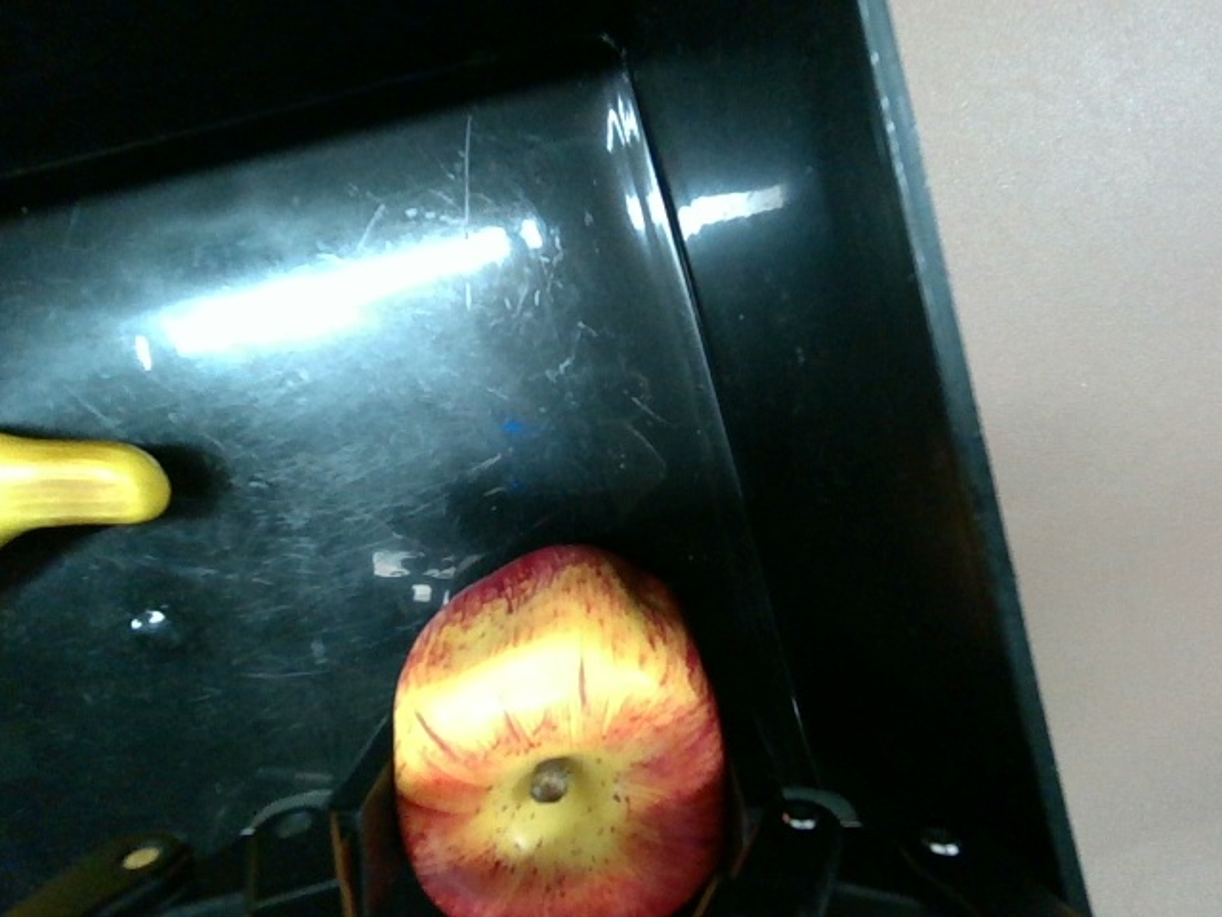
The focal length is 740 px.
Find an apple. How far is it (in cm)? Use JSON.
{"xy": [562, 753], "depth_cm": 12.7}
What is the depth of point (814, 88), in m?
0.102
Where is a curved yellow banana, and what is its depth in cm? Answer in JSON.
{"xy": [58, 482], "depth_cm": 15.1}
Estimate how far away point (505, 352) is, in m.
0.182
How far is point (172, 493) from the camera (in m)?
0.177
